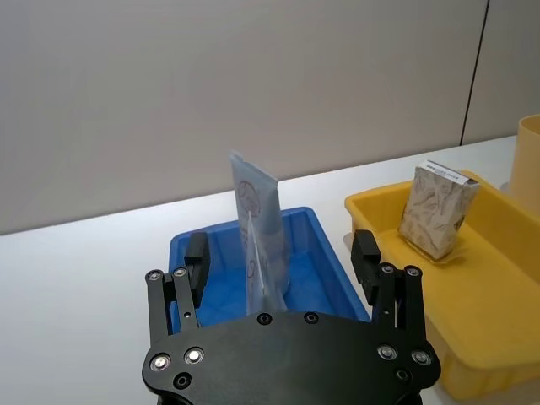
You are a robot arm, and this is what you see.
### Checking: how far is the spot at pixel (526, 386) from the spot at pixel (510, 213) in cm?
18.5 cm.

### Estimate the distance between the camera and the spot at pixel (259, 69). Give it in cm.
48.3 cm.

### Depth check: which is nearer the camera, the spot at pixel (303, 173) or the spot at pixel (510, 213)?
The spot at pixel (510, 213).

### From the camera, how far is the spot at pixel (24, 148) in cm?
46.3 cm.

